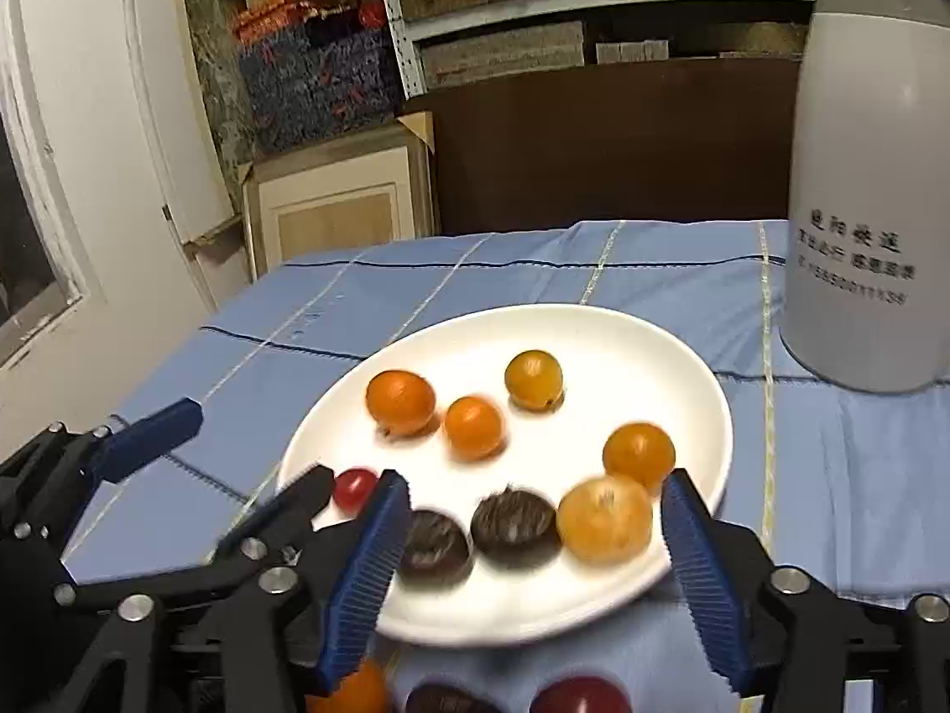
Which direction would be a mistaken instruction for sliding from the small orange at x=475, y=429 over to the jug in this image, right or left?
[A] left
[B] right
Answer: A
Which image half, right or left, should the arm drop a lid in so it is on the other side from the jug?
[A] left
[B] right
Answer: A
To blur out the part of the cloth at x=885, y=501 for privacy, which half of the image can stay sharp, right or left?
[A] left
[B] right
Answer: A
Counting pixel rows from the top of the image, which of the jug or the small orange at x=475, y=429 has the lower row index?
[A] the small orange
[B] the jug
Answer: B
